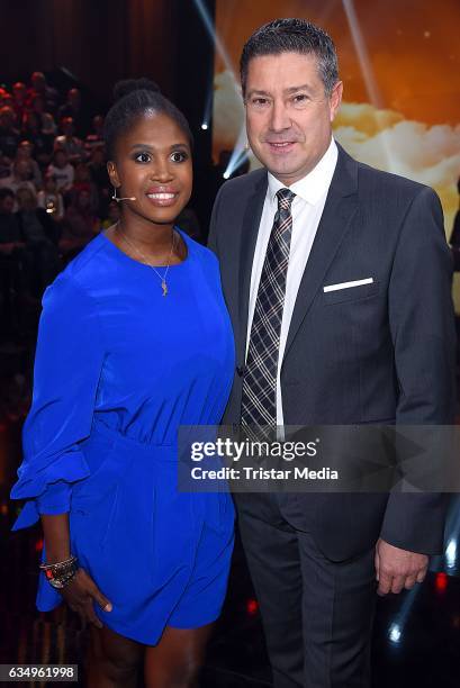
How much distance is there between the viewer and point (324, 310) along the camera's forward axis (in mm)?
1653

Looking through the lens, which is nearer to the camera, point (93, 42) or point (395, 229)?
point (395, 229)

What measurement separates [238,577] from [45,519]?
52.4 inches

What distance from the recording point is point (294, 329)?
5.49 feet

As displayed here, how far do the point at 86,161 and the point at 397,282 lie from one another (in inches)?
231

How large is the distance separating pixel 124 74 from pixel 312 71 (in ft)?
22.3

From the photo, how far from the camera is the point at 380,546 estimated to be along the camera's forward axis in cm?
173

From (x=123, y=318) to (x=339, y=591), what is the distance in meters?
0.79

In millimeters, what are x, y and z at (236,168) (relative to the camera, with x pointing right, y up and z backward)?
(63, 1639, -7312)

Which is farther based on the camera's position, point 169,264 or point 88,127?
point 88,127

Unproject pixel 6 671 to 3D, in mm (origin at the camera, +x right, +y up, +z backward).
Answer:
(-637, -933, -2236)

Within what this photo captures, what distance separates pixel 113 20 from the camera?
7.77 metres

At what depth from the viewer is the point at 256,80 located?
5.61 feet

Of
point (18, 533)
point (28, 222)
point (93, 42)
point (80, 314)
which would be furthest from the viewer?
point (93, 42)

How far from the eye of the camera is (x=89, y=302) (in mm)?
1561

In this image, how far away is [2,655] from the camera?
236 centimetres

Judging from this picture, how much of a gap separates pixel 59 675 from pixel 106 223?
4.89m

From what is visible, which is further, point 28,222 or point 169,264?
point 28,222

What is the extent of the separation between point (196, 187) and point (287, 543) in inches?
195

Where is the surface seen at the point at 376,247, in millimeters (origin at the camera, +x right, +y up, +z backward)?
(303, 199, -1626)

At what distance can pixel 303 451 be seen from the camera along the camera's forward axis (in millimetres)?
1739

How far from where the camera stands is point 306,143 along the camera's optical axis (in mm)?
1708

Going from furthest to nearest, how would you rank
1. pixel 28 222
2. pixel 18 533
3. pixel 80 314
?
1. pixel 28 222
2. pixel 18 533
3. pixel 80 314
